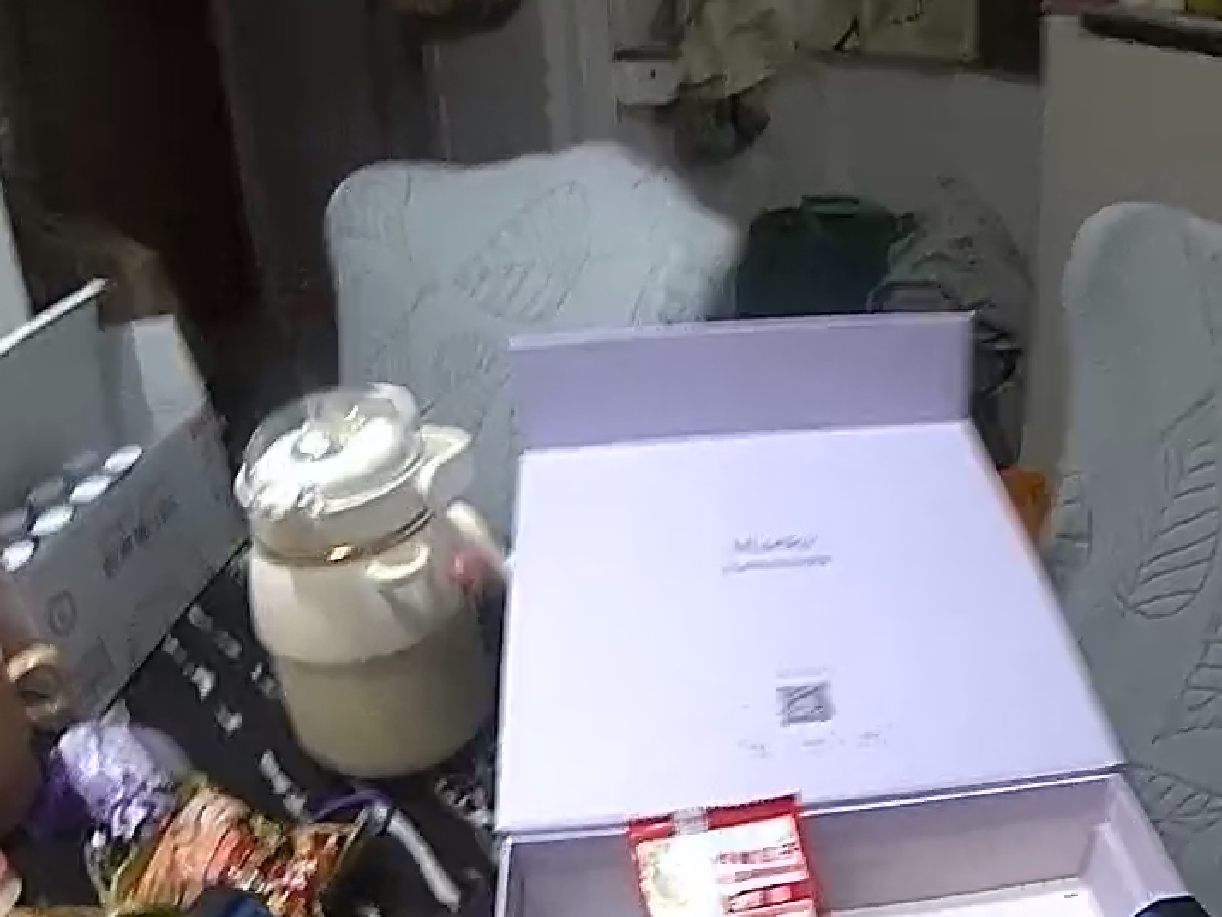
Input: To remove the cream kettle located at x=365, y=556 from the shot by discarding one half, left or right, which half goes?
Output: left
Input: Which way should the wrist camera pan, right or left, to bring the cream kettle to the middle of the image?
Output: left
